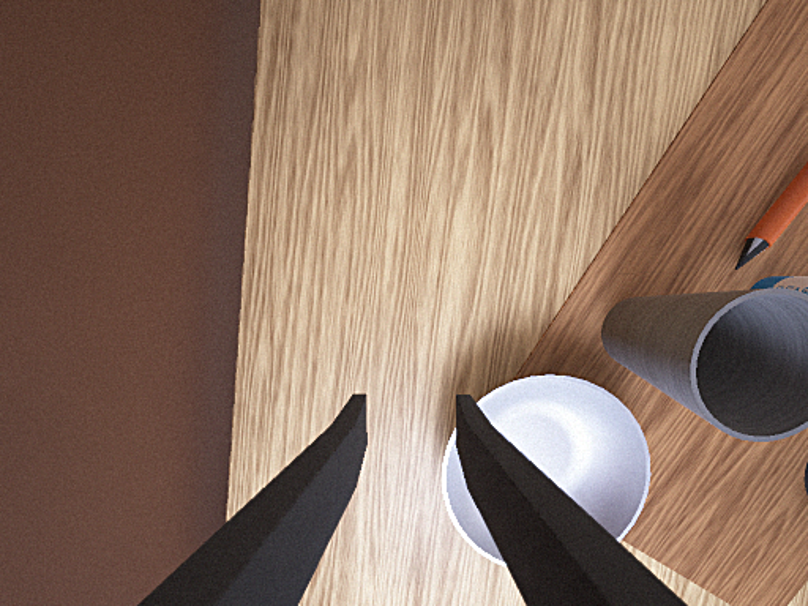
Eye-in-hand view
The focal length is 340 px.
In image terms, is the bowl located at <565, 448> left of the end effector?
Options: Yes | No
No
In image terms, is pixel <474, 581> left of the end effector?
Options: Yes | No
No
In image terms, is the cup left of the end effector?
Options: No | Yes
No
